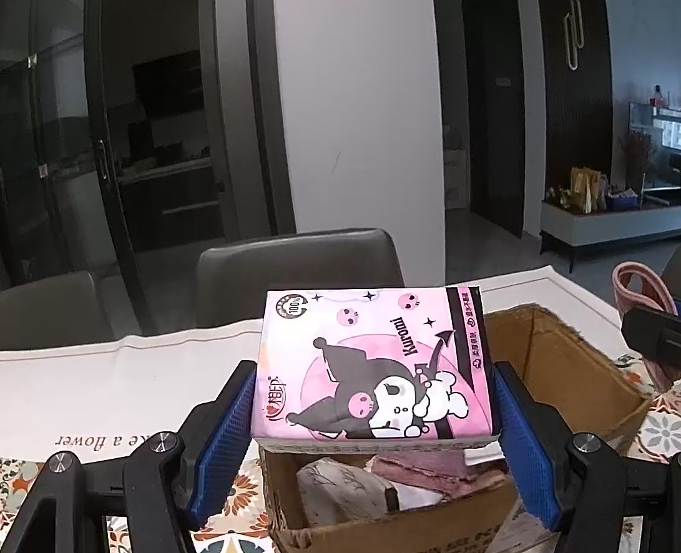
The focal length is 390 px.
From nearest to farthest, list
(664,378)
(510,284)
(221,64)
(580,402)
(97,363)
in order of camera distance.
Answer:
1. (664,378)
2. (580,402)
3. (97,363)
4. (510,284)
5. (221,64)

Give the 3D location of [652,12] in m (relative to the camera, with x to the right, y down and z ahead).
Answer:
(2.556, -2.229, 1.807)

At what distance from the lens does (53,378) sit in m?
0.510

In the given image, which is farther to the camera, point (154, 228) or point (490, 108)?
point (154, 228)

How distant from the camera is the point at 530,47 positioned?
2.075 meters

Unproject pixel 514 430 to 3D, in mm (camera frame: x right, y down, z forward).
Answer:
(43, 39, 84)

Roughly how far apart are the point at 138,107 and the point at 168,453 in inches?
149.67

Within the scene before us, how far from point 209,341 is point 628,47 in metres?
3.332

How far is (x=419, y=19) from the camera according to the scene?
117.3 centimetres

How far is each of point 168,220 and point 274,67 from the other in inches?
94.18

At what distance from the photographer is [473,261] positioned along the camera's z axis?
2533 millimetres

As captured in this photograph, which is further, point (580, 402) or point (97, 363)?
point (97, 363)

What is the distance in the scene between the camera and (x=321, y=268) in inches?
26.46

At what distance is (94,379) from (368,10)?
1370 millimetres

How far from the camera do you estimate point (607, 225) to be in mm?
2042

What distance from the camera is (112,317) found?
1.607 meters

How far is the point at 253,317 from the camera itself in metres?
0.668

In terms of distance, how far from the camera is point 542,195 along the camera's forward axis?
2.381m

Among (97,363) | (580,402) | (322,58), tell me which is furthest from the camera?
(322,58)

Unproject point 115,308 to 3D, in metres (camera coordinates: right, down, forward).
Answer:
(-1.076, 0.153, 1.599)

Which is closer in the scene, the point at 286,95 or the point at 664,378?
the point at 664,378

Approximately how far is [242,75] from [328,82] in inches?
13.93

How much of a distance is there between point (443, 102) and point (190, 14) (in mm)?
2577
